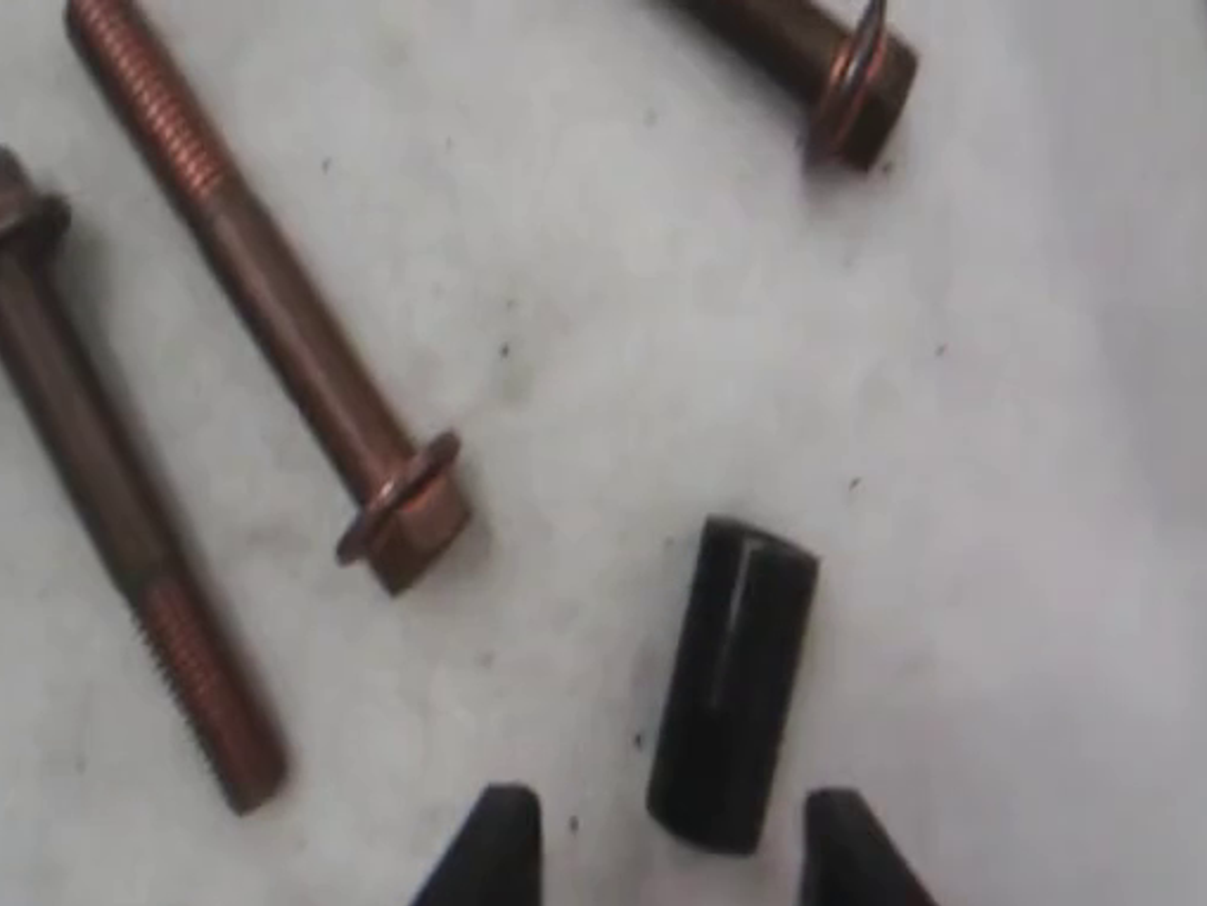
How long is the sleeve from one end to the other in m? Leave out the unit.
0.042
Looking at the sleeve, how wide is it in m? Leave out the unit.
0.016
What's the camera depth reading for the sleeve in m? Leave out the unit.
0.151
